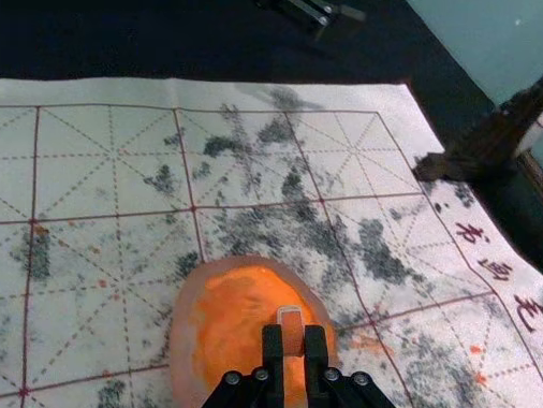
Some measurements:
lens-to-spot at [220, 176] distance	314 millimeters
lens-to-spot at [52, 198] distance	269 millimeters
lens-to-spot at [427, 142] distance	399 millimeters
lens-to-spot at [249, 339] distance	231 millimeters
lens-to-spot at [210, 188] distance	304 millimeters
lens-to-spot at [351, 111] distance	401 millimeters
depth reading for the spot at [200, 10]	443 millimeters
